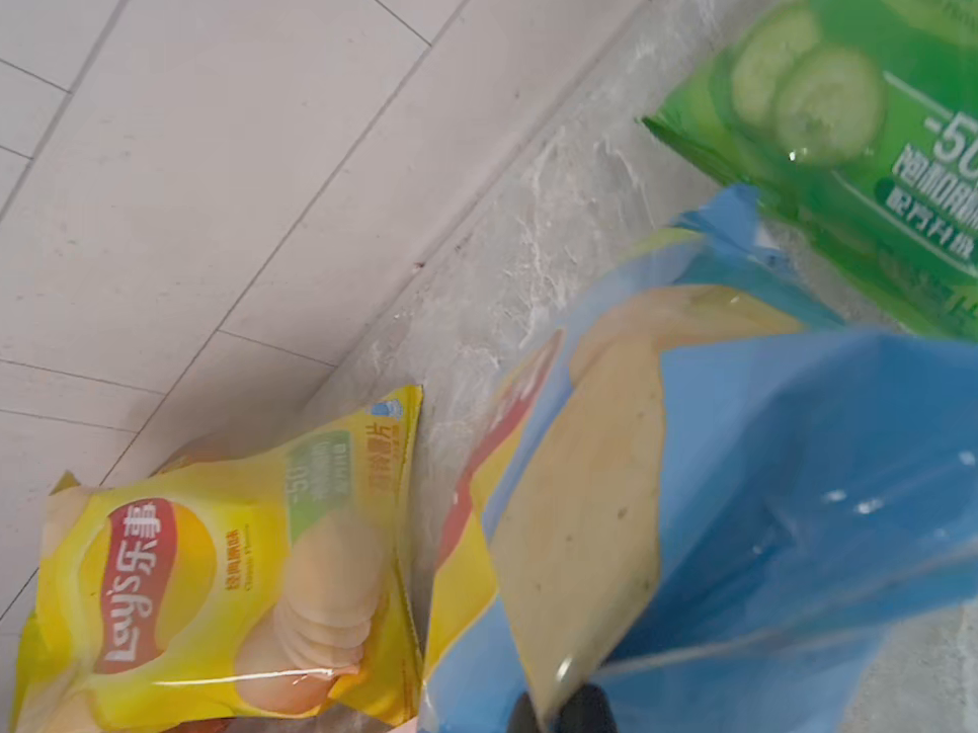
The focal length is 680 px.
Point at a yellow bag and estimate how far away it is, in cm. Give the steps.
Position in the image: (224, 599)
Opposite edges: (19, 652), (405, 554)
Size in pixels = √((405 − 19)² + (652 − 554)²) = 398 px
True size ≈ 19.5 cm
Depth = focal length × true size ÷ size in pixels = 680 × 19.5 ÷ 398 = 33.3 cm
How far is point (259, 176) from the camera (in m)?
0.357
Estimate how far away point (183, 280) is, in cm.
38.0
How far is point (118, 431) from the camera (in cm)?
43.7
